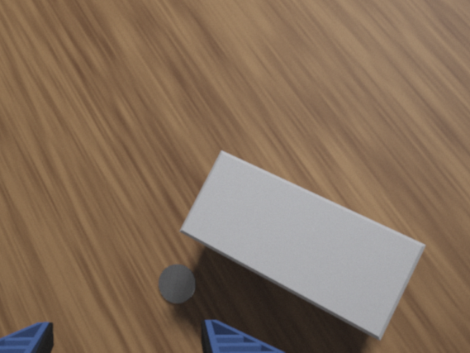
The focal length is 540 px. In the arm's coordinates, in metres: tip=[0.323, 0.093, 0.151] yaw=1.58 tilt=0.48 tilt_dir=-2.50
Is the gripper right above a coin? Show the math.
Coin: pixel (177, 283)
Where the gripper would land: (235, 310)
Error right in the image ≈ -0.034 m
Error up in the image ≈ 0.015 m
Image right, in the arm's axes = (cos(yaw), sin(yaw)) = (cos(1.58), sin(1.58)) = (-0.009, 1.000)
Image up, in the arm's axes = (-sin(yaw), cos(yaw)) = (-1.000, -0.009)
Move = error right × image right + error up × image up = -0.034 × (-0.009, 1.000) + 0.015 × (-1.000, -0.009) = (-0.015, -0.034) m
Goal = tip + move = (0.323, 0.093) + (-0.015, -0.034) = (0.308, 0.059) m
Length of the move = √((-0.015)² + (-0.034)²) = 0.037 m
Lined up (within 0.02 m)? 0.037 ≥ 0.02, so no
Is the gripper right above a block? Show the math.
Block: pixel (304, 243)
Where the gripper would land: (235, 310)
Error right in the image ≈ 0.045 m
Error up in the image ≈ 0.032 m
Image right, in the arm's axes = (cos(yaw), sin(yaw)) = (cos(1.58), sin(1.58)) = (-0.009, 1.000)
Image up, in the arm's axes = (-sin(yaw), cos(yaw)) = (-1.000, -0.009)
Move = error right × image right + error up × image up = 0.045 × (-0.009, 1.000) + 0.032 × (-1.000, -0.009) = (-0.032, 0.045) m
Goal = tip + move = (0.323, 0.093) + (-0.032, 0.045) = (0.291, 0.138) m
Length of the move = √((-0.032)² + 0.045²) = 0.055 m
Lined up (within 0.02 m)? 0.055 ≥ 0.02, so no
